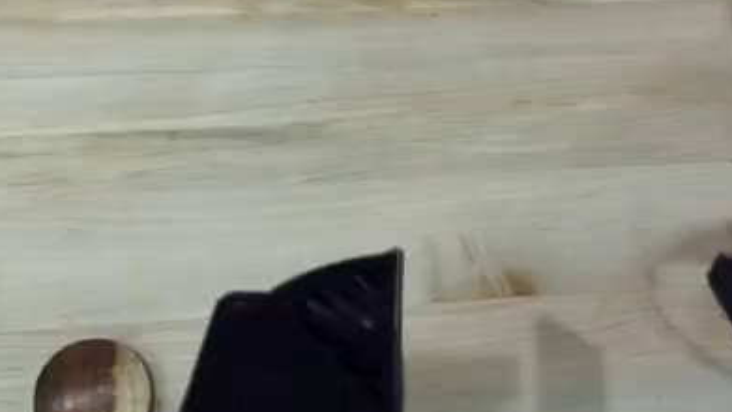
(1) Compute the depth of the spot at pixel (566, 2) in camera coordinates.
Solution: About 53.3cm.
(2) The spot at pixel (551, 332) to the spot at pixel (8, 328), how far?
Solution: About 36.2cm.
(3) Quick one: depth of the spot at pixel (8, 328)?
Solution: About 46.3cm.
(4) What's the camera's distance to the spot at pixel (236, 32)?
Solution: About 52.6cm.
